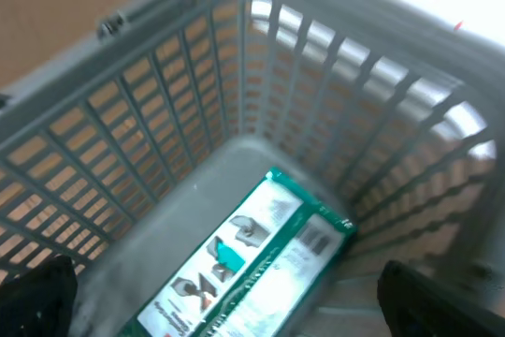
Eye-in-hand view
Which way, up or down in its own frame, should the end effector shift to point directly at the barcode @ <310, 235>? down
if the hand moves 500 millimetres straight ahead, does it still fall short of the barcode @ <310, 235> no
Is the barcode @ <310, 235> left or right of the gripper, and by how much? right by 10.2 centimetres
